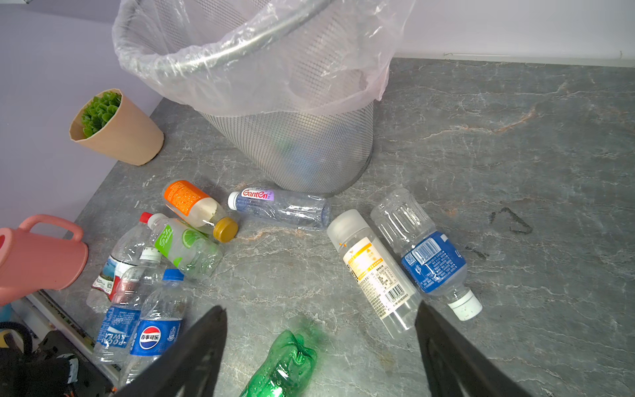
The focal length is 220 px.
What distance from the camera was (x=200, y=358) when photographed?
7.8cm

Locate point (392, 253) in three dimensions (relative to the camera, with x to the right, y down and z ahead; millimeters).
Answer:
(103, 85, 322)

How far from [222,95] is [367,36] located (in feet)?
0.383

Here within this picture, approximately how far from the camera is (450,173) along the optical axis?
36.0 cm

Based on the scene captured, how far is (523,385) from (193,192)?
20.90 inches

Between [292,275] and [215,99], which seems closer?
[215,99]

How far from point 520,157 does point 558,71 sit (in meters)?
0.182

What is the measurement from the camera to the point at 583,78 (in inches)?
14.43

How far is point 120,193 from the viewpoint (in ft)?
1.800

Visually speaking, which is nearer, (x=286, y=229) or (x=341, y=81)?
(x=341, y=81)

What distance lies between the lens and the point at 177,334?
1.149 ft

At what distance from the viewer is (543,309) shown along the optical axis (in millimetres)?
268

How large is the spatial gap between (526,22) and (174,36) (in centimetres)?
55.7

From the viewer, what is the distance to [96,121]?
48.1 cm

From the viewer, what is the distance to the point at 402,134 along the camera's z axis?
16.17 inches

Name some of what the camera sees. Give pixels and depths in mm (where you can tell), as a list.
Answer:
- plant pot (116, 131): 471 mm
- Ganten bottle (278, 206): 356 mm
- yellow-labelled bottle (373, 268): 279 mm
- pink watering can (37, 261)
- blue-labelled bottle (429, 261): 264 mm

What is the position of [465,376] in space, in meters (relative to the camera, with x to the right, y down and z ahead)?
(0.040, 0.049, 0.062)

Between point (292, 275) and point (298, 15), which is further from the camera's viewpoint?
point (292, 275)
